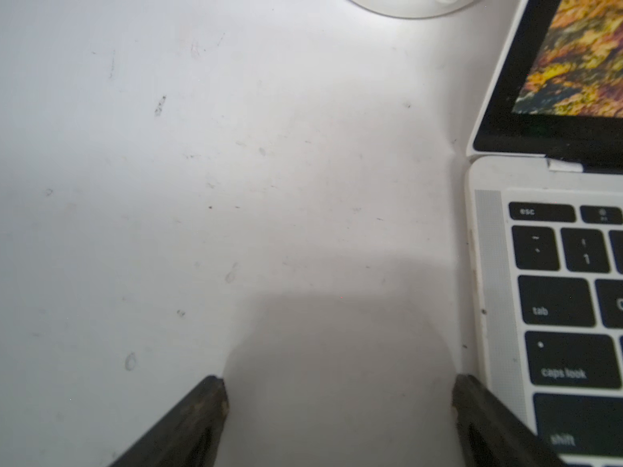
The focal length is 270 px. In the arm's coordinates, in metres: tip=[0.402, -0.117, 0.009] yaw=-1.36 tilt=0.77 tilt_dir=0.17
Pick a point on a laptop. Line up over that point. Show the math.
Laptop: at (597, 183)
Where the gripper would land: (341, 384)
Error right in the picture ≈ 0.111 m
Error up in the picture ≈ 0.073 m
Picture right, in the arm's axes = (cos(yaw), sin(yaw)) = (cos(-1.36), sin(-1.36)) = (0.209, -0.978)
Picture up, in the arm's axes = (-sin(yaw), cos(yaw)) = (0.978, 0.209)
Move = error right × picture right + error up × picture up = 0.111 × (0.209, -0.978) + 0.073 × (0.978, 0.209) = (0.095, -0.093) m
New position = tip + move = (0.402, -0.117) + (0.095, -0.093) = (0.497, -0.210) m
Length of the move = √(0.095² + (-0.093)²) = 0.133 m
Lined up before moving (within 0.02 m)? 0.133 ≥ 0.02, so no
